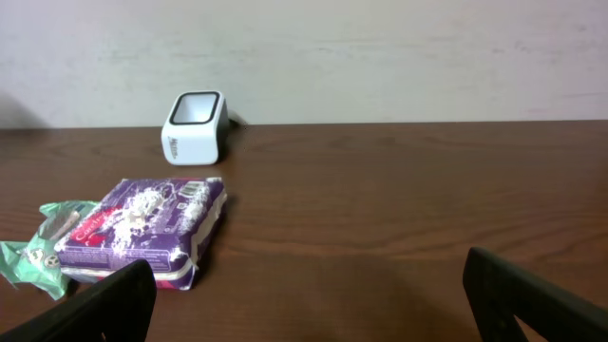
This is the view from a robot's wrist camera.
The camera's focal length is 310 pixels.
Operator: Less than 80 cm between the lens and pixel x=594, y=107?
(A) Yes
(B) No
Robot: (A) Yes
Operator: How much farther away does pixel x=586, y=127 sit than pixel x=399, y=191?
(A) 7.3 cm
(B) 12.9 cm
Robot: (B) 12.9 cm
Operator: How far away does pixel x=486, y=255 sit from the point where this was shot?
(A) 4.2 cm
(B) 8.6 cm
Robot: (B) 8.6 cm
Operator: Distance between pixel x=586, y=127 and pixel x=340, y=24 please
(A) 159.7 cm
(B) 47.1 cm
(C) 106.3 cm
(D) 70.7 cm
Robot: (B) 47.1 cm
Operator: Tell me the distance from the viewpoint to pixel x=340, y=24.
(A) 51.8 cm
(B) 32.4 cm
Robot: (A) 51.8 cm
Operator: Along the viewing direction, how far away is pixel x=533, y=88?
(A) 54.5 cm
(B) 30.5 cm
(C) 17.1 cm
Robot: (A) 54.5 cm
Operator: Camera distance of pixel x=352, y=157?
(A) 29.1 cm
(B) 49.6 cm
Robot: (B) 49.6 cm
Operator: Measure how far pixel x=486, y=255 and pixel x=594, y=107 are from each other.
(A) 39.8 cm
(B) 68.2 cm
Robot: (B) 68.2 cm
